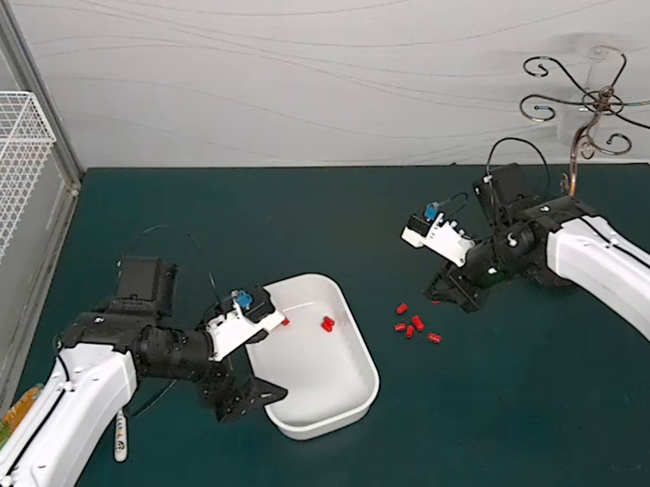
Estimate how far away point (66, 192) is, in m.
1.257
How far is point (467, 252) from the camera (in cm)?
83.3
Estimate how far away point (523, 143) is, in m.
0.781
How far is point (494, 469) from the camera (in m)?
0.897
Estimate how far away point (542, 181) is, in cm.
79.2
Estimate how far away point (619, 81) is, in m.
0.912
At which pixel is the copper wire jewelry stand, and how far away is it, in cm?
(604, 108), 88.0 cm
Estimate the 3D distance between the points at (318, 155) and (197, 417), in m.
0.637
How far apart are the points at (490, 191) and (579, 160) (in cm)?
27.6
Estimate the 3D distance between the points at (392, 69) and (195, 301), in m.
0.603
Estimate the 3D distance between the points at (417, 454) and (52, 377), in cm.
53.2
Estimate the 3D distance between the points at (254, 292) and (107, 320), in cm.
15.9
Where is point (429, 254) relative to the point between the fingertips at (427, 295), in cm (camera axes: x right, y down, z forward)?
-0.7, -6.2, -7.7
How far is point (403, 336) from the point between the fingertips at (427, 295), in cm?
12.3
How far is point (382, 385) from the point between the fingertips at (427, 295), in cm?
14.4
